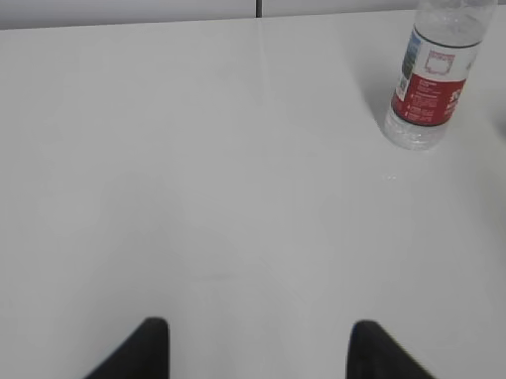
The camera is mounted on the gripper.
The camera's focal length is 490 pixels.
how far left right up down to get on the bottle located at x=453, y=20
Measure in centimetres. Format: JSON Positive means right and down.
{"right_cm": 15.9, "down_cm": -7.5}
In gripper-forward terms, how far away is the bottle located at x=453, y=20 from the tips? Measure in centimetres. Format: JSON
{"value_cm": 33.2}
